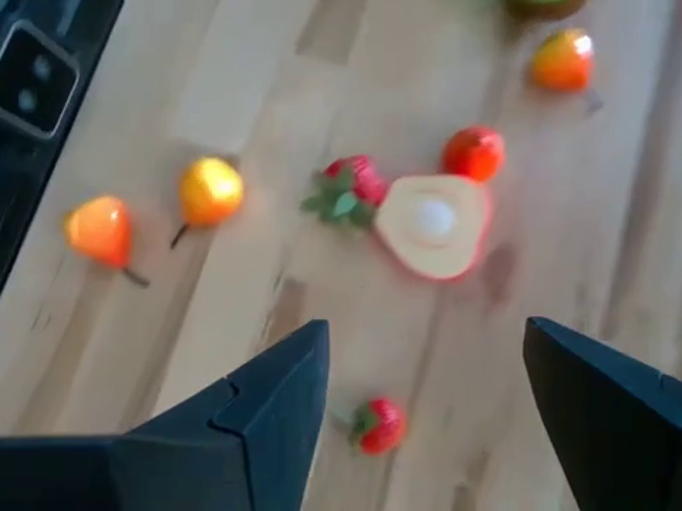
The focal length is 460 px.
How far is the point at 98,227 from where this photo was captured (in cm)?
23.3

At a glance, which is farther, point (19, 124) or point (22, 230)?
point (22, 230)

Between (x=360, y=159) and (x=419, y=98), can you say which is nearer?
(x=360, y=159)

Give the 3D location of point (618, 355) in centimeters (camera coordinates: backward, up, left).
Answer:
(-7.8, -1.8, -5.0)

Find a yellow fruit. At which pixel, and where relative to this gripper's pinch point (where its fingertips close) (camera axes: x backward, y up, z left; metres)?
(209, 190), offset (-0.126, 0.050, 0.086)

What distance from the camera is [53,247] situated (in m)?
0.256

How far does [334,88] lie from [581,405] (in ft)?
0.746

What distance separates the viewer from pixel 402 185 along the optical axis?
23.1cm

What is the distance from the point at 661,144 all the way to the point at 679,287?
8.6 centimetres

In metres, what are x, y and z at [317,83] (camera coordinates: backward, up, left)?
(-0.263, 0.098, 0.013)

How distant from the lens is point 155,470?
4.1 cm

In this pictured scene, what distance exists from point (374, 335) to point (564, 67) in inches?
7.11

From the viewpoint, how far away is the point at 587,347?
0.082 metres

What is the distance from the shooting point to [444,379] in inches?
9.45

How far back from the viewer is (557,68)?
24.2 centimetres

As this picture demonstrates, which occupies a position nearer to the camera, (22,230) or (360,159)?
(360,159)

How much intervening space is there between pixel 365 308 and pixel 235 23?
17.9cm

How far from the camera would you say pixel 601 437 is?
0.070 metres
